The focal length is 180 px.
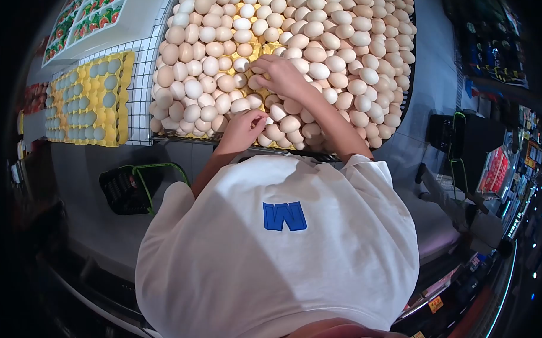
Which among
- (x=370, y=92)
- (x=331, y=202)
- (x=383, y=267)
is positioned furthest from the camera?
(x=370, y=92)

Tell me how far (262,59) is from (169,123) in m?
0.287

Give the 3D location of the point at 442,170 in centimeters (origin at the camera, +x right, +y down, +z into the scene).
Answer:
(242.1, 1.9, 169.0)

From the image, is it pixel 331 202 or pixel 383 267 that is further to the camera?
pixel 331 202

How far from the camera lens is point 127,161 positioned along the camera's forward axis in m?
1.268

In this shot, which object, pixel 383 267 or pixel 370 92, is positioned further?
pixel 370 92

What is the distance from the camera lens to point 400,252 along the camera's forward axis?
16.2 centimetres

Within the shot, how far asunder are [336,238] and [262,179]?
0.151 metres

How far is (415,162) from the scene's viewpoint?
5.334ft

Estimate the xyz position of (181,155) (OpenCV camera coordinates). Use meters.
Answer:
(-0.741, -0.109, 1.367)

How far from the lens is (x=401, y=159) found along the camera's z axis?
5.313ft

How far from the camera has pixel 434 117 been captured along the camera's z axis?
1.298 metres

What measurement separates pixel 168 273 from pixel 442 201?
235.6 centimetres

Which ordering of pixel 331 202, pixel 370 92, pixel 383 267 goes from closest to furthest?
pixel 383 267, pixel 331 202, pixel 370 92

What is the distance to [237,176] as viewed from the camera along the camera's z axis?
0.885ft

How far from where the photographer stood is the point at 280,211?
9.20 inches

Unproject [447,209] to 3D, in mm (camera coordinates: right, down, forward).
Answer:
(2027, 471, 1302)

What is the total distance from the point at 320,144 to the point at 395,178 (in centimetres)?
185.2

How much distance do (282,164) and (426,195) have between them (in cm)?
244.6

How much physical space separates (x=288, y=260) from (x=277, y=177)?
6.51 inches

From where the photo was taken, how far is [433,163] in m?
1.584

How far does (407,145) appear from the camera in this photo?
5.093 feet
